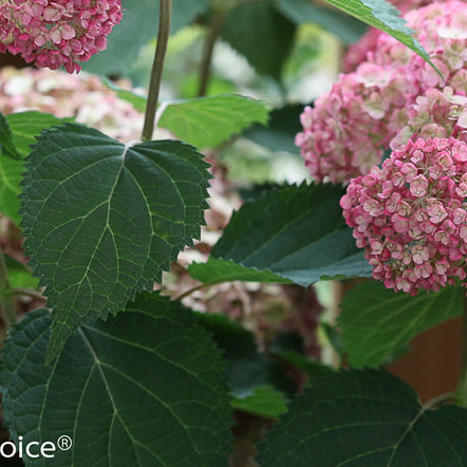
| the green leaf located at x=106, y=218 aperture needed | 70 mm |
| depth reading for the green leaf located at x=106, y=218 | 662 mm |
